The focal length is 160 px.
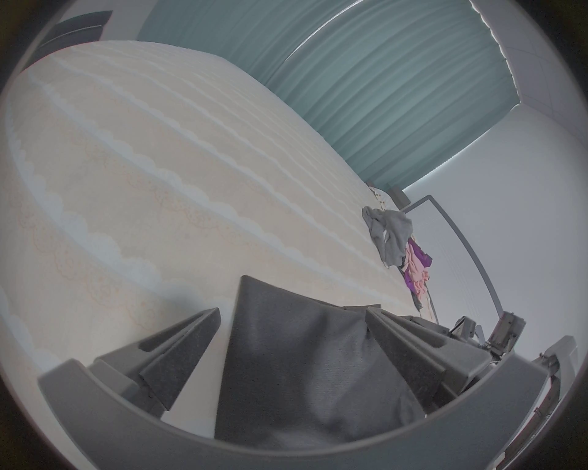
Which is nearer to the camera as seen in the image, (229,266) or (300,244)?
(229,266)

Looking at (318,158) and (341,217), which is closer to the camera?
(341,217)

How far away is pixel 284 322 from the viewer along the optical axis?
0.106 metres

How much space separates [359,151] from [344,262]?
1.484m

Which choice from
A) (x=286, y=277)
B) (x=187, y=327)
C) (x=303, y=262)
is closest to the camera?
(x=187, y=327)

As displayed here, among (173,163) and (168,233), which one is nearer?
(168,233)

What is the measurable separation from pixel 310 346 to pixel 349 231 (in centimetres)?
25.7

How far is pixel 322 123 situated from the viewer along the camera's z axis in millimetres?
1182

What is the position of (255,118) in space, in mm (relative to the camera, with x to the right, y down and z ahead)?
(-85, -265, 306)

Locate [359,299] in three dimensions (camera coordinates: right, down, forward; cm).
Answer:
(10.0, 9.6, 21.9)

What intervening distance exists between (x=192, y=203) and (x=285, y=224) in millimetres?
102

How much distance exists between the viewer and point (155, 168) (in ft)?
0.331

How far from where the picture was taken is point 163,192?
0.099 metres

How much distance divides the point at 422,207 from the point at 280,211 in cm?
160.2

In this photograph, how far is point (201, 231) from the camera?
11.0 centimetres

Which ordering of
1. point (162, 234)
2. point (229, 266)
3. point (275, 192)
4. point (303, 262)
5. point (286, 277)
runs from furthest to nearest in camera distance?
1. point (275, 192)
2. point (303, 262)
3. point (286, 277)
4. point (229, 266)
5. point (162, 234)

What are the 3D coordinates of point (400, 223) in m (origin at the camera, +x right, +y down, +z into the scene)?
(0.329, -0.037, 0.434)

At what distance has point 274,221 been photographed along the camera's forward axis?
0.173 m

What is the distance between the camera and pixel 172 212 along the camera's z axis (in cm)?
9.9

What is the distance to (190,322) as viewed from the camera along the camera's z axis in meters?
0.065

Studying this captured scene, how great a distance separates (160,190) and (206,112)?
184 millimetres

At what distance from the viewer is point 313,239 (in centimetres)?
21.1

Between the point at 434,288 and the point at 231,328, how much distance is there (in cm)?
130.9
